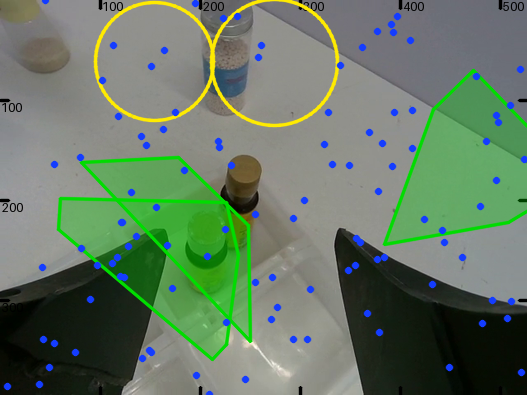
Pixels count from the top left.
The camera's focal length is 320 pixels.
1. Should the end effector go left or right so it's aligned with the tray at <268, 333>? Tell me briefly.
The tray at <268, 333>? right.
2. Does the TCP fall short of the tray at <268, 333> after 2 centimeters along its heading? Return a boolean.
true
